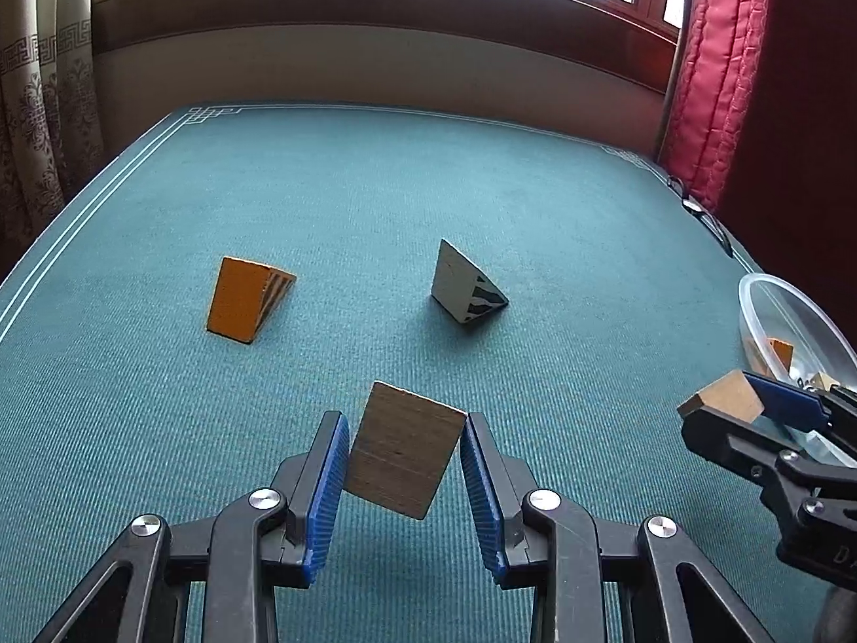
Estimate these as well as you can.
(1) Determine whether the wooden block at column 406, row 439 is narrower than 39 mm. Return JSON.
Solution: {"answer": true}
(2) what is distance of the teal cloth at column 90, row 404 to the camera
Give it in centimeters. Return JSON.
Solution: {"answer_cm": 15.4}
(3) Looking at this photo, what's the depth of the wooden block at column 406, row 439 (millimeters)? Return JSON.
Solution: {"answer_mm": 117}
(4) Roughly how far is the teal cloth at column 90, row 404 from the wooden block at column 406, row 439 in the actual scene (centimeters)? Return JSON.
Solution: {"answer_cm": 16.2}
